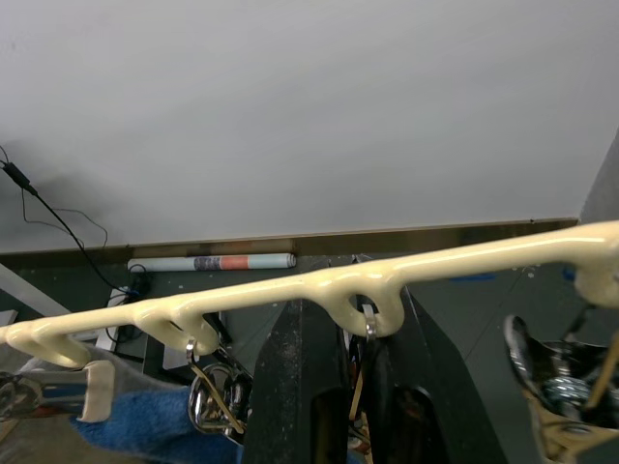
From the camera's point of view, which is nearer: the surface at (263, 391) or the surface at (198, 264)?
the surface at (263, 391)
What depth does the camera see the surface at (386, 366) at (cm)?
6.8 cm
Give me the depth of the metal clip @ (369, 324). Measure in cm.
7.2 cm
